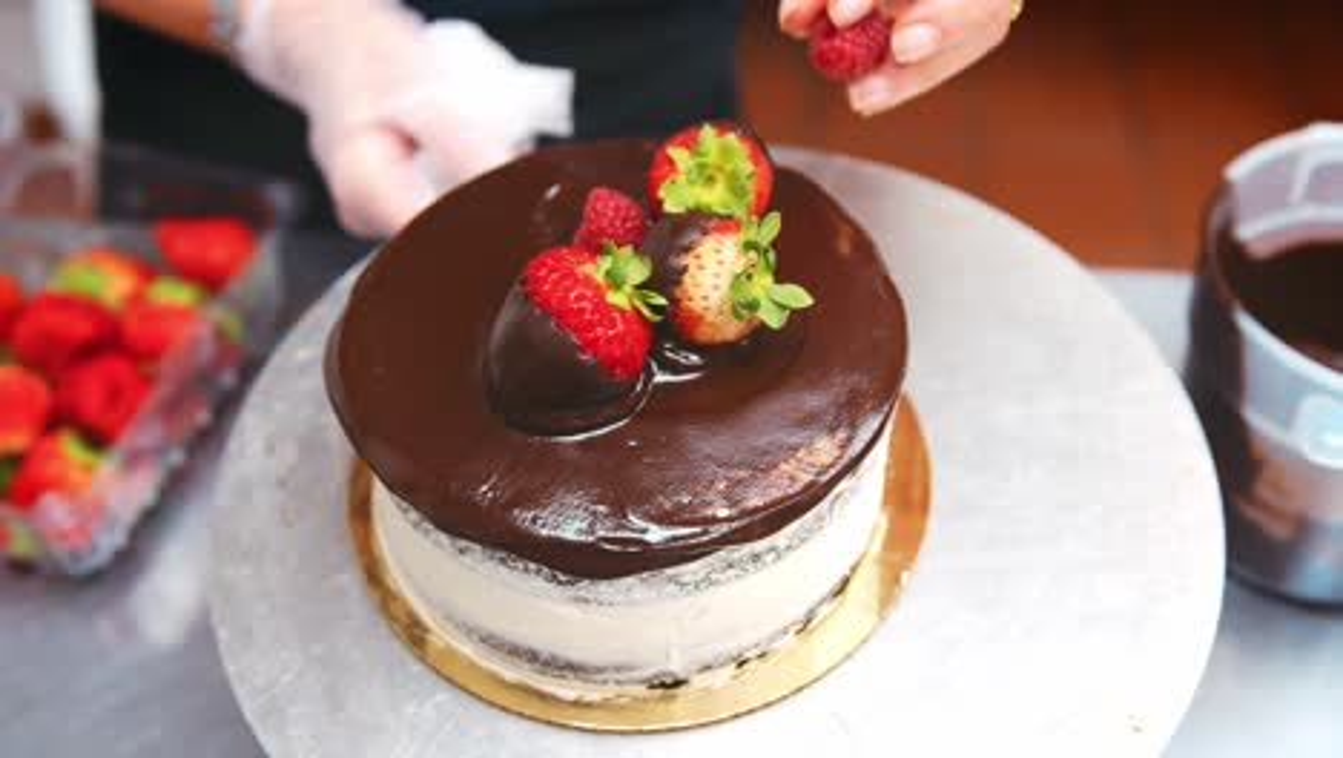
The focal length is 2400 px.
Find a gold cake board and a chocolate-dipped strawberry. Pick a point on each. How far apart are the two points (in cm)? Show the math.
Gold cake board: pixel (690, 699), depth ≈ 67.9 cm
Chocolate-dipped strawberry: pixel (572, 340), depth ≈ 63.3 cm
Gap across the image ≈ 10.6 cm
Depth gap = 67.9 − 63.3 = 4.6 cm
Total distance = √(gap across the image² + depth gap²) = √(10.6² + 4.6²) = 11.6 cm
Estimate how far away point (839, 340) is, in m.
0.69
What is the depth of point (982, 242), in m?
0.79
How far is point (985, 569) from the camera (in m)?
0.70
